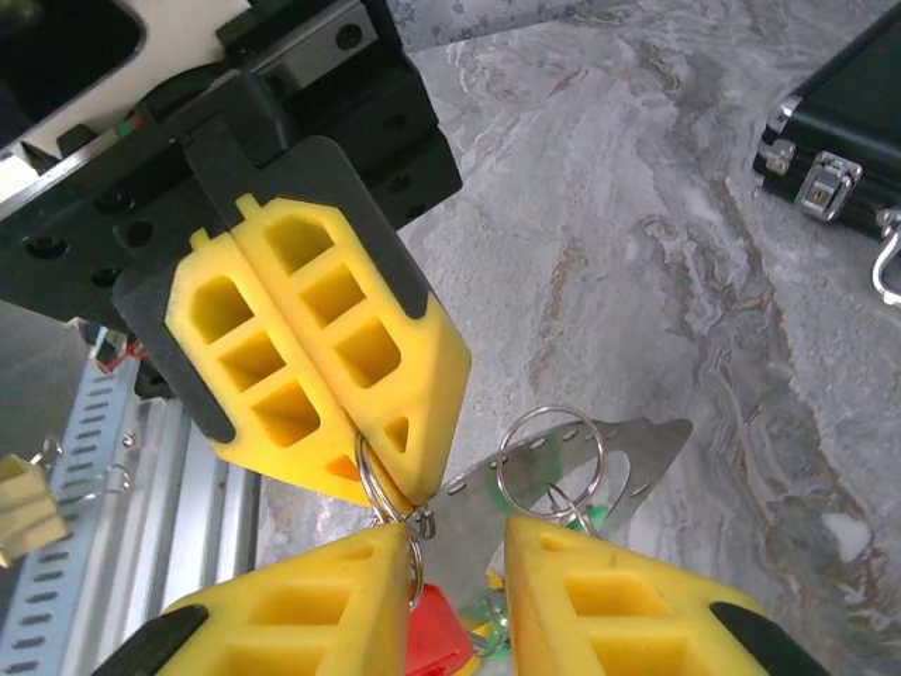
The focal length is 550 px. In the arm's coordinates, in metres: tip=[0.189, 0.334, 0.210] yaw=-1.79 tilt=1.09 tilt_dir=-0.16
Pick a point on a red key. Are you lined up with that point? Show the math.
Red key: at (437, 654)
Going straight down, the gripper lands at: (512, 671)
Error right in the image ~ -0.009 m
Error up in the image ~ -0.011 m (measured parallel to the ground, though from here the point appears above the landing spot)
Image right, in the arm's axes = (cos(yaw), sin(yaw)) = (cos(-1.79), sin(-1.79)) = (-0.217, -0.976)
Image up, in the arm's axes = (-sin(yaw), cos(yaw)) = (0.976, -0.217)
Move = error right * image right + error up * image up = -0.009 * (-0.217, -0.976) + (-0.011) * (0.976, -0.217) = (-0.009, 0.011) m
Goal = tip + move = (0.189, 0.334) + (-0.009, 0.011) = (0.180, 0.345) m
Distance to move = sqrt((-0.009)**2 + 0.011**2) = 0.014 m
Lined up (within 0.02 m)? 0.014 < 0.02, so yes
